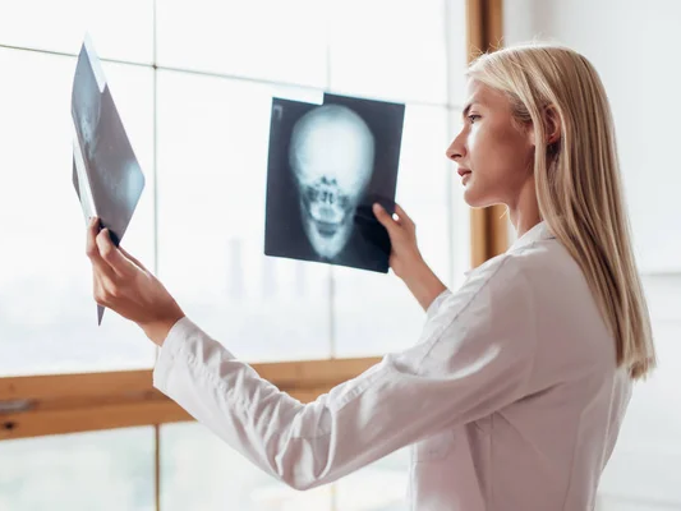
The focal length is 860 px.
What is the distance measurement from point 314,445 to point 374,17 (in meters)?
1.43

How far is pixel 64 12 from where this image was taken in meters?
1.61

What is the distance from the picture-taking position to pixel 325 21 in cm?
200

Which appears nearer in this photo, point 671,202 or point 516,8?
point 671,202

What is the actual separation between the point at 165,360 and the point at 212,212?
2.66ft

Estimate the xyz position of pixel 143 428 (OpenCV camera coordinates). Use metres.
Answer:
(-0.39, 0.34, 1.68)

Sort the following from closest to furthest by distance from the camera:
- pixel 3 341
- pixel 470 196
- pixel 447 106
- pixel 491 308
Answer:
pixel 491 308
pixel 470 196
pixel 3 341
pixel 447 106

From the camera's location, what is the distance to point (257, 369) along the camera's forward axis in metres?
1.79

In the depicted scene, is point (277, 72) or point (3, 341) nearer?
point (3, 341)

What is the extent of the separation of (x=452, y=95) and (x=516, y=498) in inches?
57.7

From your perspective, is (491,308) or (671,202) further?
(671,202)

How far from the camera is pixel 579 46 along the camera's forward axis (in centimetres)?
214

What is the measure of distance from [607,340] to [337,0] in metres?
1.29

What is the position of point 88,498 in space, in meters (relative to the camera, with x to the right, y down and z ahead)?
(-0.47, 0.46, 1.61)

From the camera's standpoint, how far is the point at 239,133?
1837 millimetres

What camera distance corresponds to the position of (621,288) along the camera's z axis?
102 centimetres

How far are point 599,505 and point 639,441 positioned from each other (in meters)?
0.20

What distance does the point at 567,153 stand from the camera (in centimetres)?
102

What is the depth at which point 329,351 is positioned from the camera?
1.97 meters

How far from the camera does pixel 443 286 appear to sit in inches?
52.4

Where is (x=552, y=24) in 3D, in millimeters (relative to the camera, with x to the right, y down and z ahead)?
(551, -599, 2219)

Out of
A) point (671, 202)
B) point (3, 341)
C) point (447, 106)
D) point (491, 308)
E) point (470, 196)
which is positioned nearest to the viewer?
point (491, 308)

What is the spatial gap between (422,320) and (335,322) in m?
0.28
